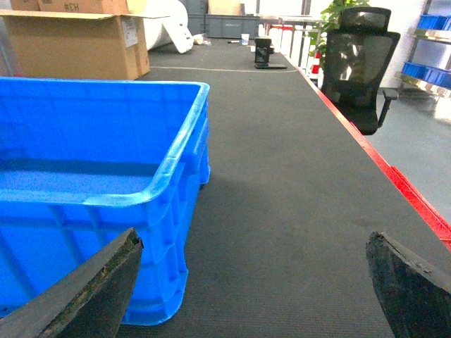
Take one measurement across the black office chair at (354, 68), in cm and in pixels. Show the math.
Physical size ≈ 42.8 cm
Opposite edges: (323, 63), (385, 73)
Size in pixels = sqrt((385 - 323)^2 + (73 - 63)^2) = 63 px
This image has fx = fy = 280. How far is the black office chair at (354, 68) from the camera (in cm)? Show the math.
Distance from the camera = focal length * physical size / size in pixels = 280 * 42.8 / 63 = 190.2 cm
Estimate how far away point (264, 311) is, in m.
0.311
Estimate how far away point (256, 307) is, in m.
0.315
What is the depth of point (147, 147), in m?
0.528
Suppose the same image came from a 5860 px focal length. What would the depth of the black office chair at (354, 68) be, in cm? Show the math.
Distance from the camera = focal length * physical size / size in pixels = 5860 * 42.8 / 63 = 3981.1 cm
